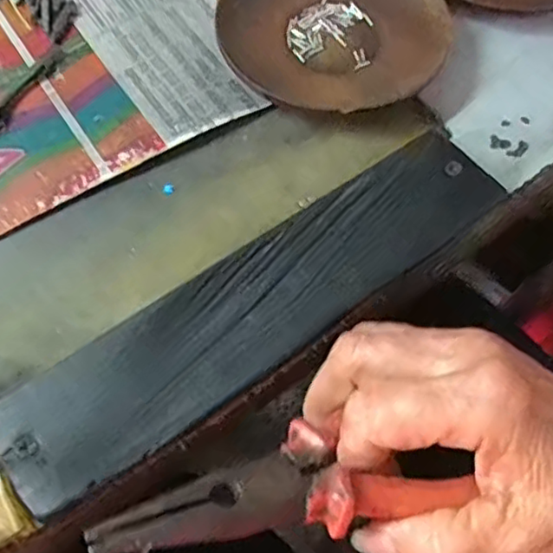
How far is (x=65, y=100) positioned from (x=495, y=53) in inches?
8.61

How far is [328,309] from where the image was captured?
0.865 feet

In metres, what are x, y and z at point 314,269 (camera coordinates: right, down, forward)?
(0.016, -0.003, 0.271)

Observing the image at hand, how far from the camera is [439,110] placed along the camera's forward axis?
319 mm

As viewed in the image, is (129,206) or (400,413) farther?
(129,206)

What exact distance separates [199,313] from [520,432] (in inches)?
5.14

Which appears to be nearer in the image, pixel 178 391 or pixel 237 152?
pixel 178 391

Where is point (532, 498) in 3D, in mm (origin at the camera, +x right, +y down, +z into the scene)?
(79, 69, 196)

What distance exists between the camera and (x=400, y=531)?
0.675 ft

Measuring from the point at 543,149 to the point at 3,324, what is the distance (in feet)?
0.833

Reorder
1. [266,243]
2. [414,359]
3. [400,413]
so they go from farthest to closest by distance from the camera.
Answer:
[266,243], [414,359], [400,413]

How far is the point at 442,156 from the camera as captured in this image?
0.294 metres

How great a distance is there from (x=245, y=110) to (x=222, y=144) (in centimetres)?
2.1

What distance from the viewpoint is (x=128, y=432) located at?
0.244 metres

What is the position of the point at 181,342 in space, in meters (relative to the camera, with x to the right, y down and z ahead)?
(-0.036, 0.026, 0.258)

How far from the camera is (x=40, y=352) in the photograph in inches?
10.50

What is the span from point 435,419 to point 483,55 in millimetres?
218

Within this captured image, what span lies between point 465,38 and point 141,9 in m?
0.172

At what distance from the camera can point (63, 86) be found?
1.096ft

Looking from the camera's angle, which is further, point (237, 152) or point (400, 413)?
point (237, 152)

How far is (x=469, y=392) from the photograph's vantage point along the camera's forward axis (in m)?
0.194

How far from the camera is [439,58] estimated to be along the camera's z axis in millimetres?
318

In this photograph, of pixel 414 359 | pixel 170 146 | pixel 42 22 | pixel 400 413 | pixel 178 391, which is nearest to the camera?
pixel 400 413
